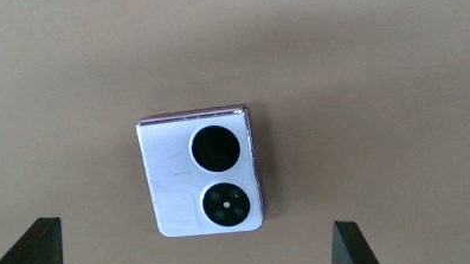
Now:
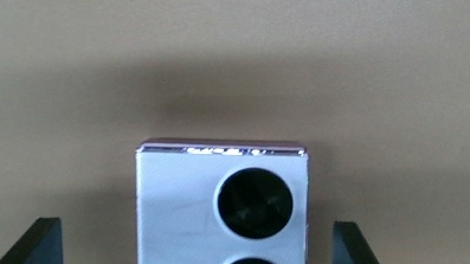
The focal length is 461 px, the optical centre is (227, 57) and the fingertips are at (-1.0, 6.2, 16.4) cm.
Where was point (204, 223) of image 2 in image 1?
[186, 165]
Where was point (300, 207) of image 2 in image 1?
[244, 147]
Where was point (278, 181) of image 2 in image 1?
[228, 132]
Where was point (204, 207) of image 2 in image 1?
[184, 156]
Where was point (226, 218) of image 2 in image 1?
[199, 160]
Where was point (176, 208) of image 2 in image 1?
[167, 159]
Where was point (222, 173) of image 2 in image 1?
[191, 132]
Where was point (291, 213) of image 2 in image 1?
[240, 151]
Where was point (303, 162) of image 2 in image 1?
[242, 118]
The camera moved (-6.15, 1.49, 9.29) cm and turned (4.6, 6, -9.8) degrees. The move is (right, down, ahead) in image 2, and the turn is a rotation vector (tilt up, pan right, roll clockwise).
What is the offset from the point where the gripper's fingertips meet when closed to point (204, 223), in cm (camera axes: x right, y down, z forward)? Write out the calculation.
Match in image 1: (186, 165)
Lens distortion: small
Without the rotation = (186, 165) rotated by (-4.6, -6, 9.8) degrees = (114, 194)
Parallax in x = 114 - 204 = -90 px
Pixels from centre = 114 - 227 = -113 px
Depth = (focal length * move right - pixels from centre * move ahead) / parallax = (461 * (-6.15) - (-113) * 9.29) / (-90) = (-2835.15 - (-1049.77)) / (-90) = -1785.38 / (-90) = 19.8 cm
Right of the camera = (x - centre x) * depth / focal length = (204 - 227) * 19.8 / 461 = -1.0 cm
Down from the camera = (y - centre y) * depth / focal length = (223 - 57) * 19.8 / 461 = 7.1 cm
Offset = (right, down, depth) - fingertips = (-1.0, 7.1, 19.8) - (-1.0, 6.2, 16.4) = (0.0, 0.9, 3.4) cm
Is that point where the fingertips would close? no
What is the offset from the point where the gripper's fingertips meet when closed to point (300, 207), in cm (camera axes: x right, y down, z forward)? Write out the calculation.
Match in image 1: (244, 147)
Lens distortion: small
Without the rotation = (244, 147) rotated by (-4.6, -6, 9.8) degrees = (177, 184)
Parallax in x = 177 - 300 = -123 px
Pixels from centre = 177 - 227 = -50 px
Depth = (focal length * move right - pixels from centre * move ahead) / parallax = (461 * (-6.15) - (-50) * 9.29) / (-123) = (-2835.15 - (-464.5)) / (-123) = -2370.65 / (-123) = 19.3 cm
Right of the camera = (x - centre x) * depth / focal length = (300 - 227) * 19.3 / 461 = 3.1 cm
Down from the camera = (y - centre y) * depth / focal length = (207 - 57) * 19.3 / 461 = 6.3 cm
Offset = (right, down, depth) - fingertips = (3.1, 6.3, 19.3) - (-1.0, 6.2, 16.4) = (4.1, 0.1, 2.9) cm
Is that point where the fingertips would close? no
